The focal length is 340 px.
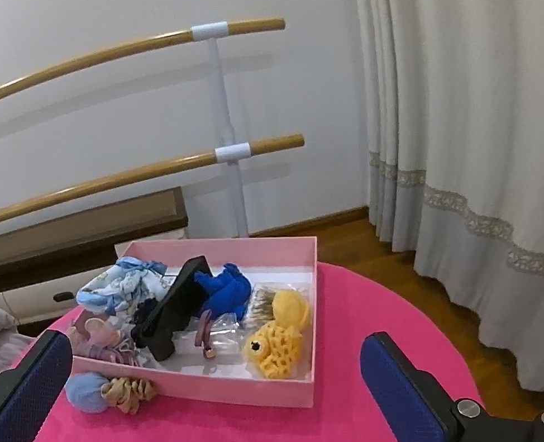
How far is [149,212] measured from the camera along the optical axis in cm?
135.3

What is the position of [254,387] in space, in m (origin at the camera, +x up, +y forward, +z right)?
(-0.147, 0.283, -0.011)

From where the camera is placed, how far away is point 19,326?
1228 millimetres

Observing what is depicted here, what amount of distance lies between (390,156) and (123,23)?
125.9 centimetres

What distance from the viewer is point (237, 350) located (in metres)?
0.351

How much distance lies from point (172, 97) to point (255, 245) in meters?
1.151

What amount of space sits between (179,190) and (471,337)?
1389mm

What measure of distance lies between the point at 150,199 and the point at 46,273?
56.6cm

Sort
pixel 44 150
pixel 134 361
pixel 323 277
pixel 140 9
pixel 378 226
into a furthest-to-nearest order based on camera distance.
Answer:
pixel 378 226 → pixel 44 150 → pixel 140 9 → pixel 323 277 → pixel 134 361

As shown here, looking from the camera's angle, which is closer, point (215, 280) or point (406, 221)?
point (215, 280)

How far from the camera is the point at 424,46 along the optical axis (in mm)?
1103

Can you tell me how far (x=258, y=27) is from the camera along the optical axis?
44.24 inches

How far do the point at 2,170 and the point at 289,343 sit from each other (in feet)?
5.242

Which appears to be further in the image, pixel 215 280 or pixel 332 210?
pixel 332 210

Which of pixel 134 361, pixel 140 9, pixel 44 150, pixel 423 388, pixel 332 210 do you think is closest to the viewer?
pixel 423 388

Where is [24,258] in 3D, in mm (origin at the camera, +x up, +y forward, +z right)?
(-149, 1141, -1000)

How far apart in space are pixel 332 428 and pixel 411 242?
141.8 cm

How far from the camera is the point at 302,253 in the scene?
48.2cm

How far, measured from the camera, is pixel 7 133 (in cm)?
118.1

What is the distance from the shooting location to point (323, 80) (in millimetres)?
1586

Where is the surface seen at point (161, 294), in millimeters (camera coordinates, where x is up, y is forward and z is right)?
(-88, 396, -132)

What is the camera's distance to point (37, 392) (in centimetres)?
7.2

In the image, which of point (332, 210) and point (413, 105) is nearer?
point (413, 105)
